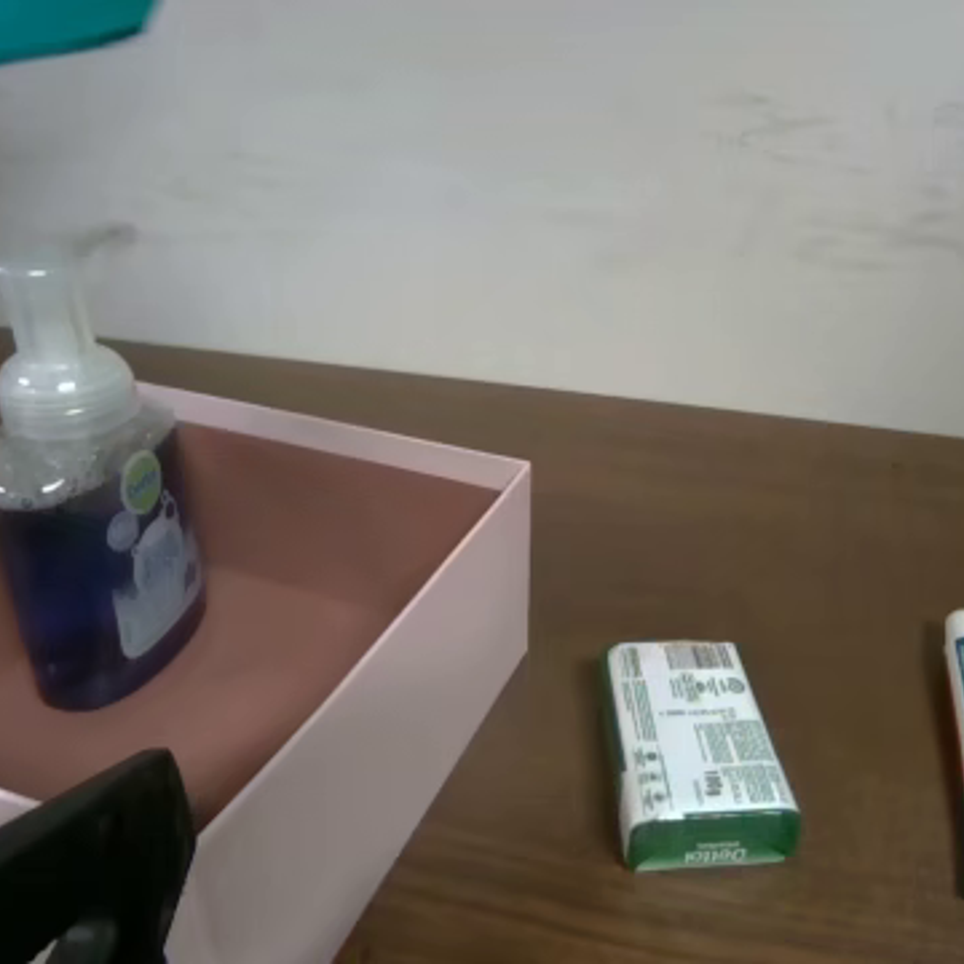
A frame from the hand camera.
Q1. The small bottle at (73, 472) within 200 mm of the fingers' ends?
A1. No

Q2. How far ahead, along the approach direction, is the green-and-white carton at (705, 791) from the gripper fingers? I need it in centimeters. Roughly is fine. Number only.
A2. 14

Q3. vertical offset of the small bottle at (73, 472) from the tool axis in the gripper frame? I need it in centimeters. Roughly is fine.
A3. 5 down

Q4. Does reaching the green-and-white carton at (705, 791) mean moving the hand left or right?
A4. right

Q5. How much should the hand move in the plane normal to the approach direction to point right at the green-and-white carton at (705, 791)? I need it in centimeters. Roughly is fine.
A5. 3 right, 14 down

